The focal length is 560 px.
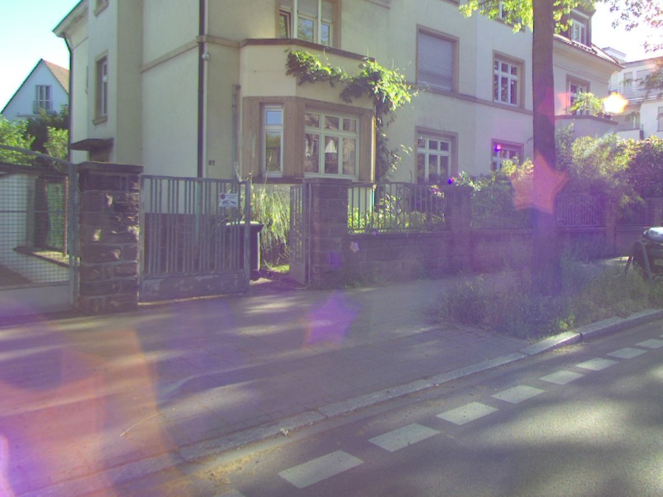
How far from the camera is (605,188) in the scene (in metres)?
15.8

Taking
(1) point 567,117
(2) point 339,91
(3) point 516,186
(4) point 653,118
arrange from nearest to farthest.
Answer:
1. (3) point 516,186
2. (2) point 339,91
3. (1) point 567,117
4. (4) point 653,118

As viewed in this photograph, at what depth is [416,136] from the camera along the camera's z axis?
57.4 ft

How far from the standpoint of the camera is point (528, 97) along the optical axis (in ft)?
68.7

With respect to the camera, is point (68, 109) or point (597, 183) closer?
point (597, 183)

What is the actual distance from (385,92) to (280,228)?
4.76m

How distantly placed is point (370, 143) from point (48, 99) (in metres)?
50.7

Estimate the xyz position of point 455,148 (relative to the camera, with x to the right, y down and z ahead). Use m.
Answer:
(4.27, -3.31, 18.69)

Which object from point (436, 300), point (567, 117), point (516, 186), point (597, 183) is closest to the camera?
point (436, 300)

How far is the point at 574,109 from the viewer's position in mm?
22315

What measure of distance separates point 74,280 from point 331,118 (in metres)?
9.49

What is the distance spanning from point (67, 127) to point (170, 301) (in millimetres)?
17685

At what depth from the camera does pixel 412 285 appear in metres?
9.66

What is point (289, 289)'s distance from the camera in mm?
9275

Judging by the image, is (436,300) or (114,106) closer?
(436,300)

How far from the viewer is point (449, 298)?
25.3 ft

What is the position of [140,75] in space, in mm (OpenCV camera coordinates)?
(-5477, -4827, 16629)

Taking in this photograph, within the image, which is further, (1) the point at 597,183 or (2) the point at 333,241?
(1) the point at 597,183

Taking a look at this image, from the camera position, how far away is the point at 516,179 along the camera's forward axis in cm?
1242

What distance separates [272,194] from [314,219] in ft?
11.3

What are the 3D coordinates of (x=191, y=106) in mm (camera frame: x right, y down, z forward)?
(-3396, -3351, 13997)

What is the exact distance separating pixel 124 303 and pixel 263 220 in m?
4.07

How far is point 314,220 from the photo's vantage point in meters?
9.42
